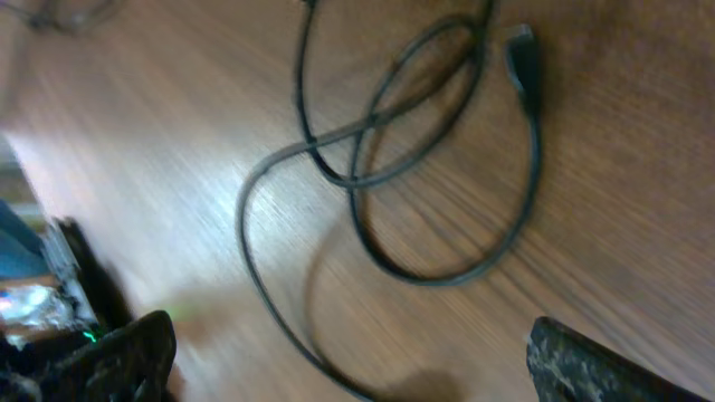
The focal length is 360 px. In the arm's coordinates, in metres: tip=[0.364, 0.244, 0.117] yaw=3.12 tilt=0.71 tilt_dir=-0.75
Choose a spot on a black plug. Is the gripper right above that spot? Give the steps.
Black plug: at (522, 45)
Spot straight below the gripper: (478, 268)
Gap right in the image ≈ 0.023 m
Gap up in the image ≈ 0.118 m
Image right, in the arm's axes = (cos(yaw), sin(yaw)) = (cos(3.12), sin(3.12)) = (-1.000, 0.022)
Image up, in the arm's axes = (-sin(yaw), cos(yaw)) = (-0.022, -1.000)
Move = gap right × image right + gap up × image up = 0.023 × (-1.000, 0.022) + 0.118 × (-0.022, -1.000) = (-0.026, -0.117) m
New position = tip + move = (0.364, 0.244) + (-0.026, -0.117) = (0.338, 0.127) m
Length of the move = √((-0.026)² + (-0.117)²) = 0.120 m
Lined up (within 0.02 m)? 0.120 ≥ 0.02, so no
